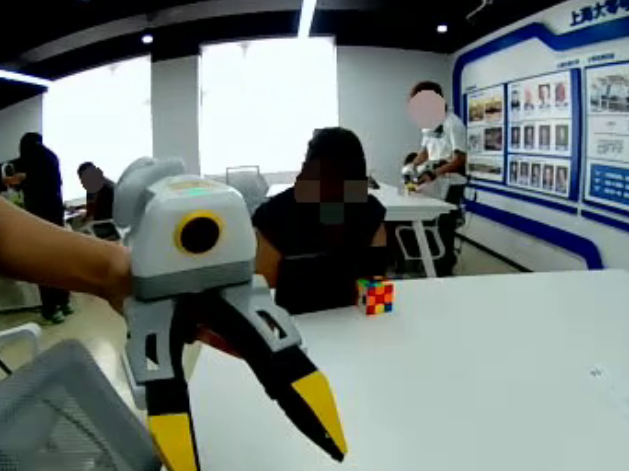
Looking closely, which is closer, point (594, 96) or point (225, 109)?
point (594, 96)

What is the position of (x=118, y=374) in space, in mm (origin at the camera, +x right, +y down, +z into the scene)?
(-1106, 724, 1866)

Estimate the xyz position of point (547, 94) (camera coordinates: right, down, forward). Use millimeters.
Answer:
(1916, -1288, 2728)

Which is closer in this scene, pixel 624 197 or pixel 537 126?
pixel 624 197

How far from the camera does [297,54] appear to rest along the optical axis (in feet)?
14.733

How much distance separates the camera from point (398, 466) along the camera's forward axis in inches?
12.79

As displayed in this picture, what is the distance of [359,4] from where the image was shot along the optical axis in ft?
11.699

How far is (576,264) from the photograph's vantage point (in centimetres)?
250.0

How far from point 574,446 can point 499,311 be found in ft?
1.296

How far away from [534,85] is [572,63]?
1.884 ft

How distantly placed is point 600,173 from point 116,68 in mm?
5383

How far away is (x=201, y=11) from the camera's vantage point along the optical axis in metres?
3.528

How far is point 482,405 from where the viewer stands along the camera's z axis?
0.408 metres

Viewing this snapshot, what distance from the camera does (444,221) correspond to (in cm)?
251.2

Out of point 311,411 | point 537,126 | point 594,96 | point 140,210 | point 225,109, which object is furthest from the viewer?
point 225,109

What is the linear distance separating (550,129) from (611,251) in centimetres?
116.9

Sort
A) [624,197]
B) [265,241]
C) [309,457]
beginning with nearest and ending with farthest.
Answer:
[309,457], [265,241], [624,197]

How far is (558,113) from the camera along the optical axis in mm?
2616

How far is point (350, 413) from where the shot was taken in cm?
42.0

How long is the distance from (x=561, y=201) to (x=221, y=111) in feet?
12.576

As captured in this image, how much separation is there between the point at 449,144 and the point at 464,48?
2456 millimetres

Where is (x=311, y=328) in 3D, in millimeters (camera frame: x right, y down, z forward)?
(-5, 161, 662)
